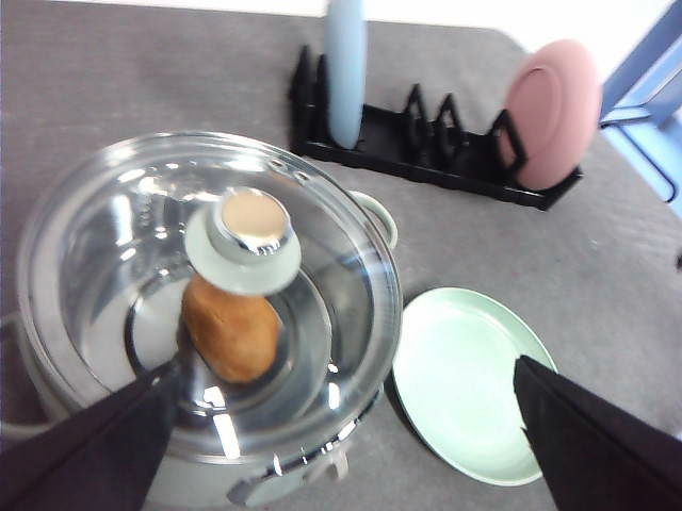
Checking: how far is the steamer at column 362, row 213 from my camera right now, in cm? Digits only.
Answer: 39.8
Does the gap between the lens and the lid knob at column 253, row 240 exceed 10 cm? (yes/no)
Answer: yes
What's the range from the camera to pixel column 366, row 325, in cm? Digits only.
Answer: 37.1
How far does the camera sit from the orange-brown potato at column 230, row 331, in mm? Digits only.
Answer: 342
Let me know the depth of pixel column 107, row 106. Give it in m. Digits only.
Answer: 0.549
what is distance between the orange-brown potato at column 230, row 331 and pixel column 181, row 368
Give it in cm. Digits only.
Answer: 8.1
